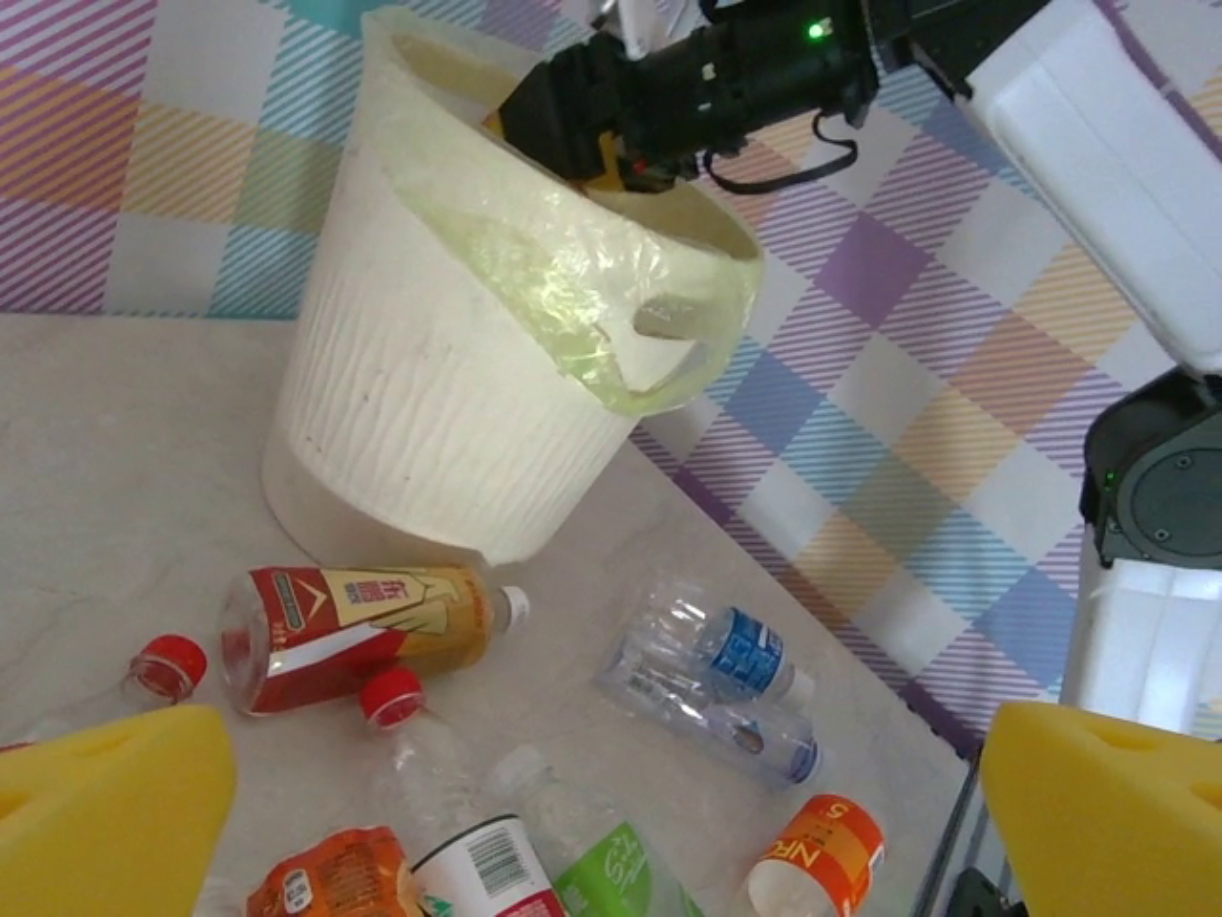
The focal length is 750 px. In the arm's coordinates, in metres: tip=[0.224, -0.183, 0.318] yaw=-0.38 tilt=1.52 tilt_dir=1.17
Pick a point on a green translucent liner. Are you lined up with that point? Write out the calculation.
Green translucent liner: at (573, 306)
Going straight down, the gripper lands: below the image
Offset right in the image: about 0.007 m
Offset up in the image: about 0.293 m
Image right, in the arm's axes = (cos(yaw), sin(yaw)) = (cos(-0.38), sin(-0.38)) = (0.929, -0.371)
Image up, in the arm's axes = (-sin(yaw), cos(yaw)) = (0.371, 0.929)
Move = offset right * image right + offset up * image up = 0.007 * (0.929, -0.371) + 0.293 * (0.371, 0.929) = (0.115, 0.270) m
Goal = tip + move = (0.224, -0.183) + (0.115, 0.270) = (0.339, 0.087) m
Distance to move = sqrt(0.115^2 + 0.270^2) = 0.293 m
Lined up (within 0.02 m)? 0.293 >= 0.02, so no
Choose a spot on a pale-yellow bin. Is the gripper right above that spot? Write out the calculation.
Pale-yellow bin: at (421, 383)
Going straight down, the gripper lands: below the image
Offset right in the image: about -0.046 m
Offset up in the image: about 0.311 m
Image right, in the arm's axes = (cos(yaw), sin(yaw)) = (cos(-0.38), sin(-0.38)) = (0.929, -0.371)
Image up, in the arm's axes = (-sin(yaw), cos(yaw)) = (0.371, 0.929)
Move = offset right * image right + offset up * image up = -0.046 * (0.929, -0.371) + 0.311 * (0.371, 0.929) = (0.073, 0.306) m
Goal = tip + move = (0.224, -0.183) + (0.073, 0.306) = (0.297, 0.123) m
Distance to move = sqrt(0.073^2 + 0.306^2) = 0.315 m
Lined up (within 0.02 m)? 0.315 >= 0.02, so no
